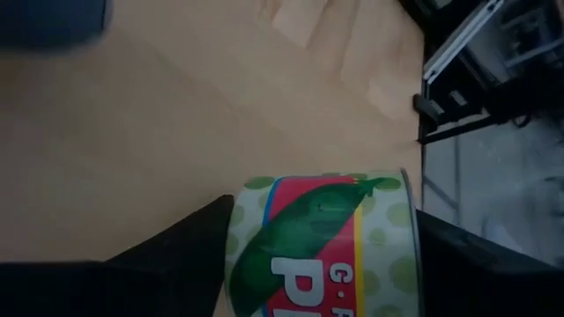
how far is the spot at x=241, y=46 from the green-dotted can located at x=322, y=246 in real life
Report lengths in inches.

5.8 inches

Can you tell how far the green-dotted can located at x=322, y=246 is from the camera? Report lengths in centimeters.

7.5 centimeters

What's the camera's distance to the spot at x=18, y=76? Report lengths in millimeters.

109 millimeters

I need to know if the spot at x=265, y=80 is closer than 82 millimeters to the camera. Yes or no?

no

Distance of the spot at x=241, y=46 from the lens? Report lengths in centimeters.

18.1 centimeters

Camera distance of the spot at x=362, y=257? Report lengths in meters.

0.072 meters

